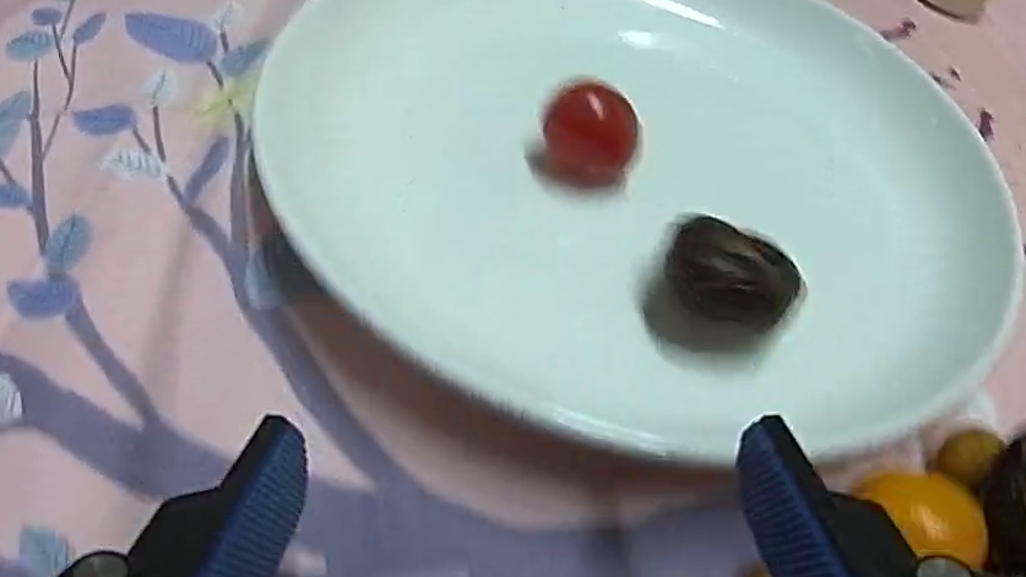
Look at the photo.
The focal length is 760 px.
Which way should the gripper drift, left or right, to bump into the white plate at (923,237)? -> Right
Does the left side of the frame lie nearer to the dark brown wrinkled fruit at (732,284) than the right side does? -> No
